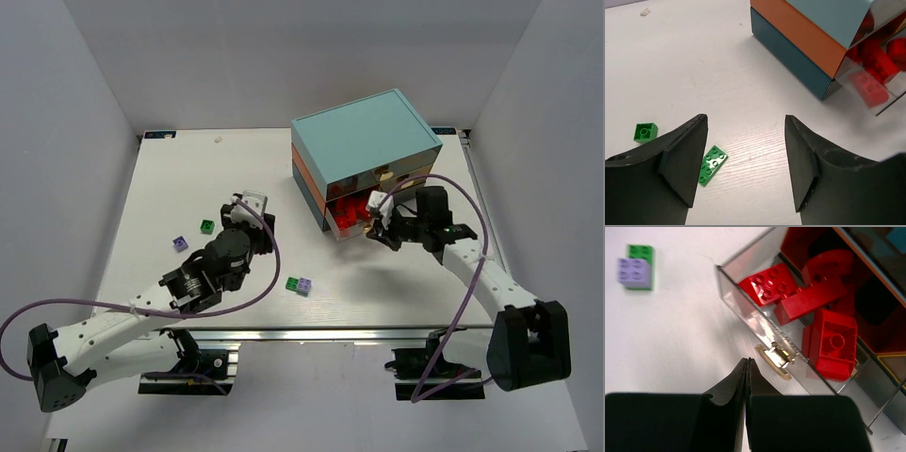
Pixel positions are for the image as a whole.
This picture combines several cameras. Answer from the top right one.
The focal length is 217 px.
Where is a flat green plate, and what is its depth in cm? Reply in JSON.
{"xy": [712, 165], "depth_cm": 37.3}
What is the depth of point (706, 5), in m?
0.582
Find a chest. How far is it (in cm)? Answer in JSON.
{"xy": [801, 21], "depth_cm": 33.2}
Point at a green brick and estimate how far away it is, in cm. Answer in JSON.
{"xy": [645, 132], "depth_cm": 40.3}
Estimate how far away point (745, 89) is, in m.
0.450
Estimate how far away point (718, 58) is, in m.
0.493
